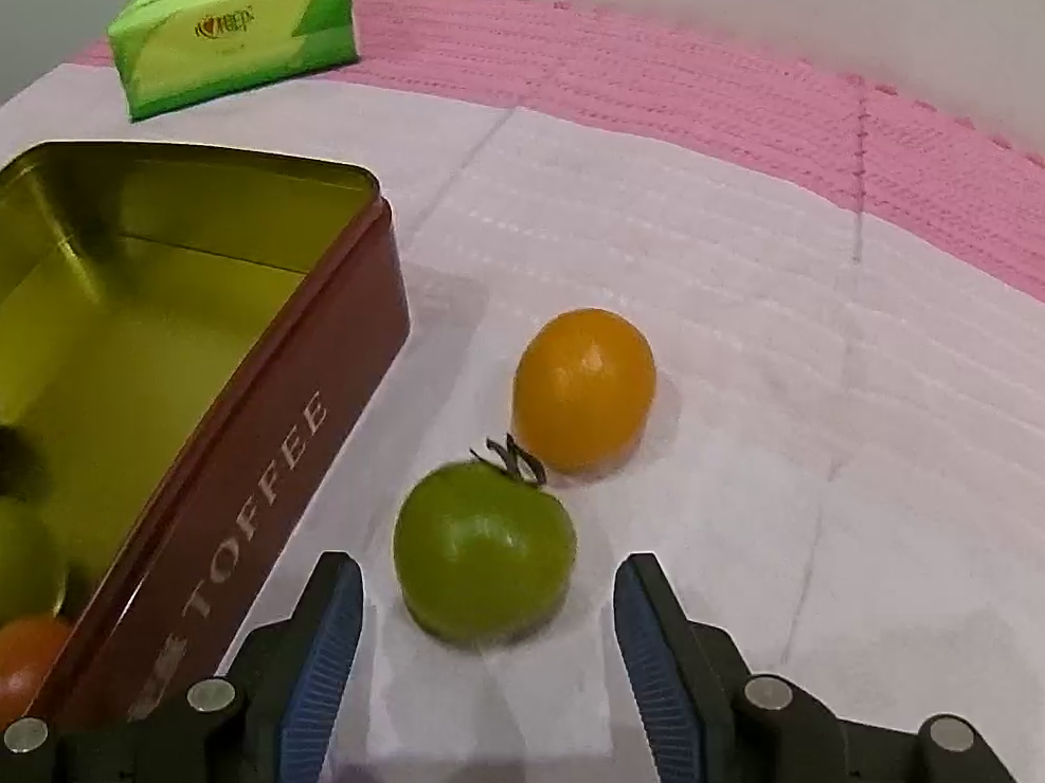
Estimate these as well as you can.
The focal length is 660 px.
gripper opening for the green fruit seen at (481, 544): 3.6cm
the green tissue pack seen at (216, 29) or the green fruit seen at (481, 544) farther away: the green tissue pack
